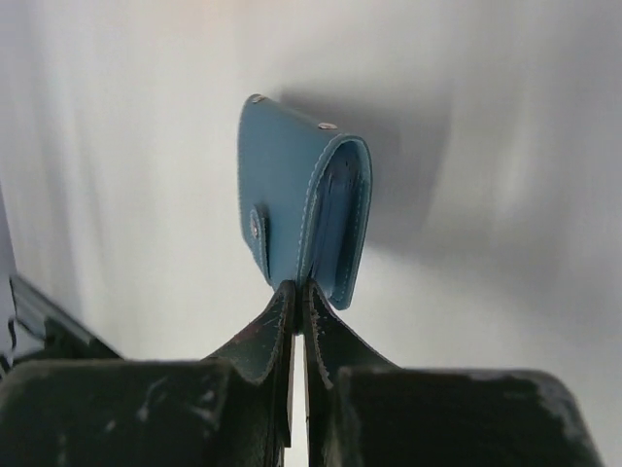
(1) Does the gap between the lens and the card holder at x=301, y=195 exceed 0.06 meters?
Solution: yes
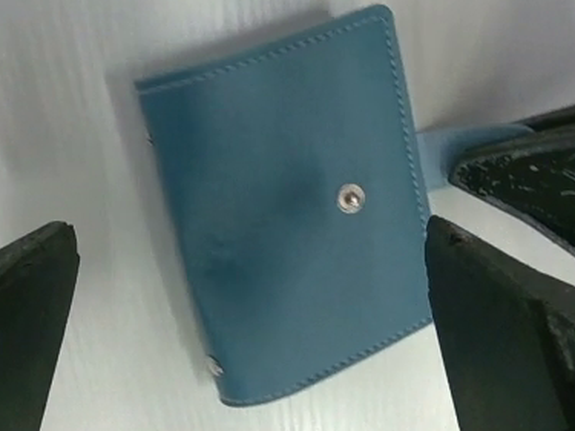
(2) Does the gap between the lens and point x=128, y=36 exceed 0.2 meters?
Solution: no
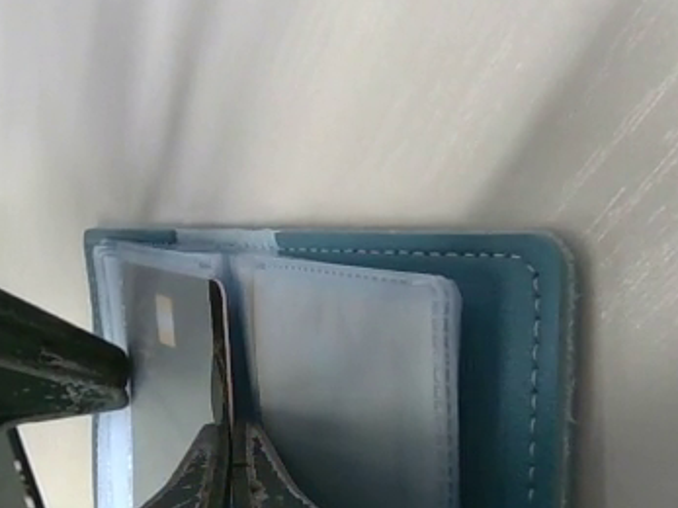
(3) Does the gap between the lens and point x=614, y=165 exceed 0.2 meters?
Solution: no
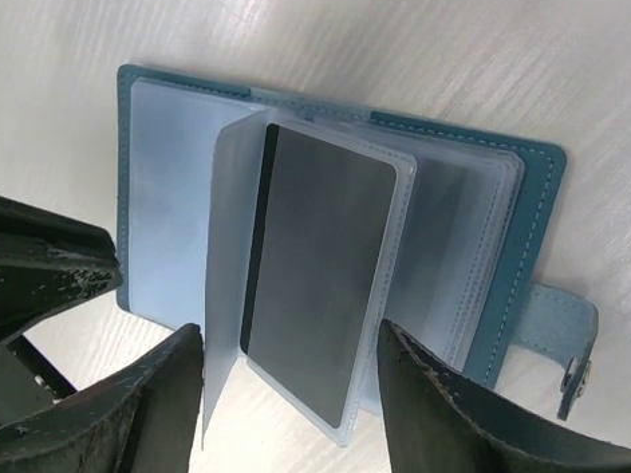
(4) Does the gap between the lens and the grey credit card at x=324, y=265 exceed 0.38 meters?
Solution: no
